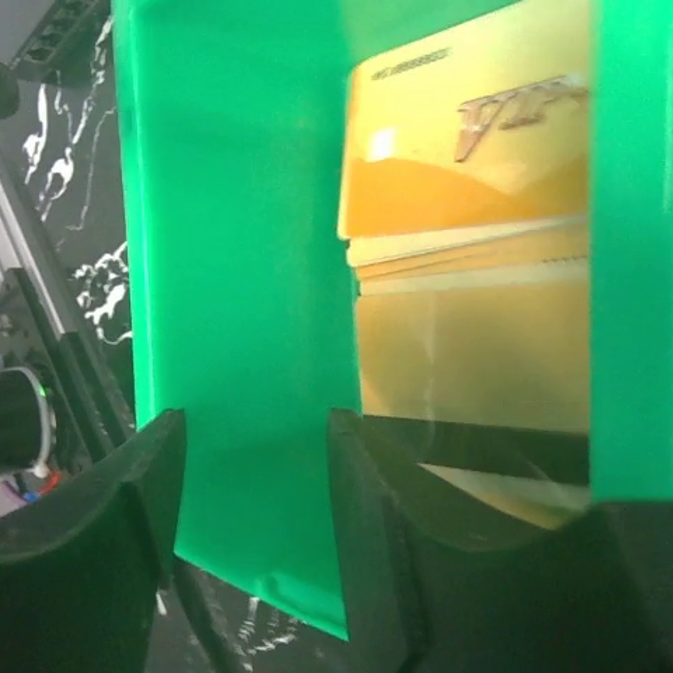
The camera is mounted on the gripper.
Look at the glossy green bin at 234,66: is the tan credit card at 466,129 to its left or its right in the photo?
right
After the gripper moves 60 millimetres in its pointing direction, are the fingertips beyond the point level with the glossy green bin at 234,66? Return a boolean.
false
